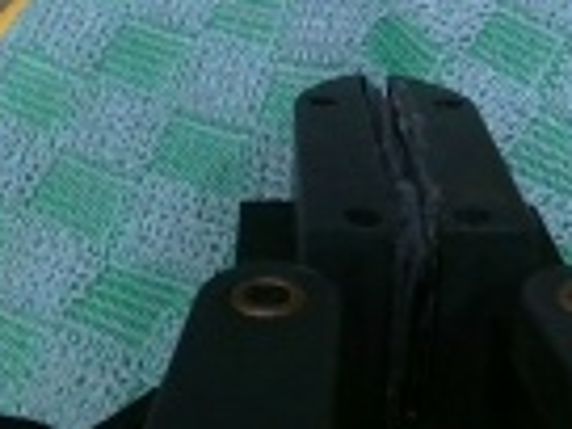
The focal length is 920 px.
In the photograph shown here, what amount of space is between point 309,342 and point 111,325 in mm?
59

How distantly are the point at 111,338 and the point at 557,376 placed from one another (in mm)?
69

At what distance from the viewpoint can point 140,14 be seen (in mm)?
150

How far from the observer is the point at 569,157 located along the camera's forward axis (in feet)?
0.401

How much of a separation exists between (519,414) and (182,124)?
74mm

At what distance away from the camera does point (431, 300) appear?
8.3 cm

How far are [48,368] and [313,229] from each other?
56 mm

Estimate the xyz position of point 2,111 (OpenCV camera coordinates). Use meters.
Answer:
(-0.045, -0.017, 0.146)

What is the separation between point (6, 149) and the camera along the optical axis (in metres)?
0.142

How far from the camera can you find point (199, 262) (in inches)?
4.88

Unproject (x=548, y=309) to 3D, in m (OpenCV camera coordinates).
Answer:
(0.020, 0.007, 0.072)

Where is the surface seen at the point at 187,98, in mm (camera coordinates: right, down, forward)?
(-15, -18, 139)

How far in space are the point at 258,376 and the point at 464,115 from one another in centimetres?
5.1

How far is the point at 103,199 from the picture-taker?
0.134m

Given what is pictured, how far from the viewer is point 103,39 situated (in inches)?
5.85

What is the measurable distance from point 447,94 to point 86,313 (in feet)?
0.183

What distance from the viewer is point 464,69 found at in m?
0.133

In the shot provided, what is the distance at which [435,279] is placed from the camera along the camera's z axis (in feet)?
0.268
